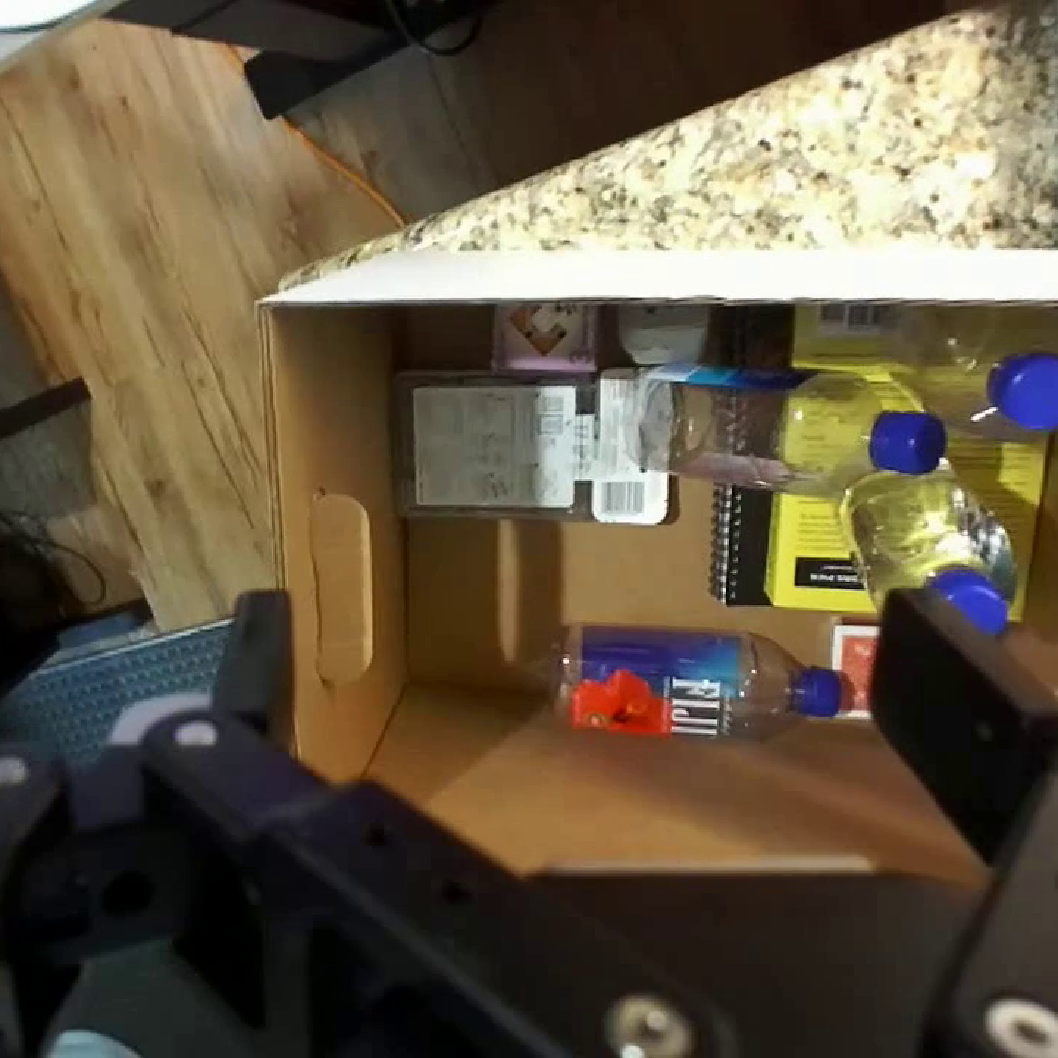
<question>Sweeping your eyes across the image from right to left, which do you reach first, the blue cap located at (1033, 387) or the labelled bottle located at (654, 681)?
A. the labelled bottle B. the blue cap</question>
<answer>B.</answer>
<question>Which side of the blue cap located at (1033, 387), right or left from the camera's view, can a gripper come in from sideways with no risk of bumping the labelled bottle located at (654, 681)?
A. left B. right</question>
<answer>B.</answer>
